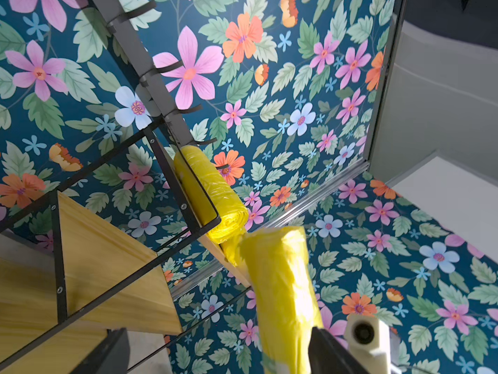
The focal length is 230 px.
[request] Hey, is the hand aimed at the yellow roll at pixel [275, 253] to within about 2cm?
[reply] No
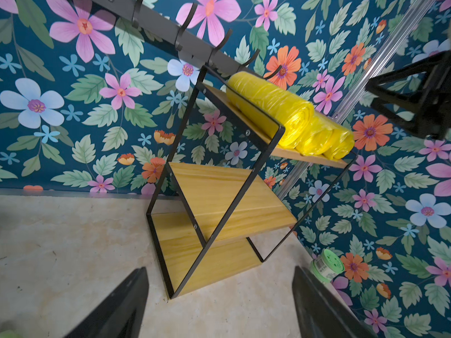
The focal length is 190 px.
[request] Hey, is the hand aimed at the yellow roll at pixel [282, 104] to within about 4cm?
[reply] No
